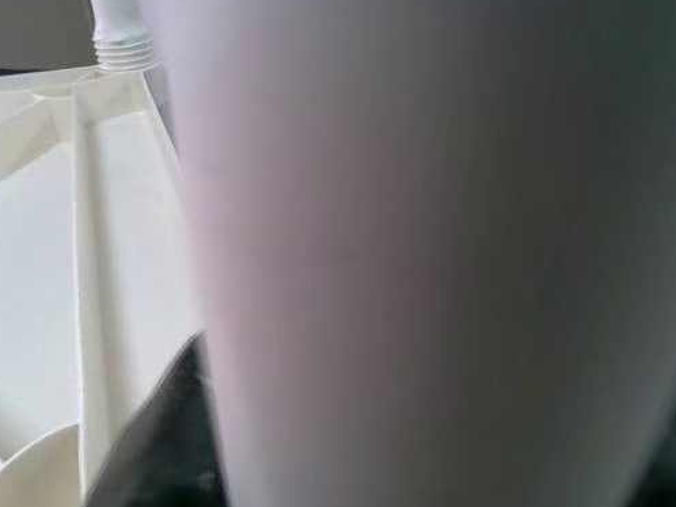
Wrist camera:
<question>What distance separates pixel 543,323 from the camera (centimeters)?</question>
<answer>6 centimetres</answer>
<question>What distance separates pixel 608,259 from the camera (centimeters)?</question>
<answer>7 centimetres</answer>
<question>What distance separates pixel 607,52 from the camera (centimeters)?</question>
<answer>6 centimetres</answer>
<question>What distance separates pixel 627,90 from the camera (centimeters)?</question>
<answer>7 centimetres</answer>
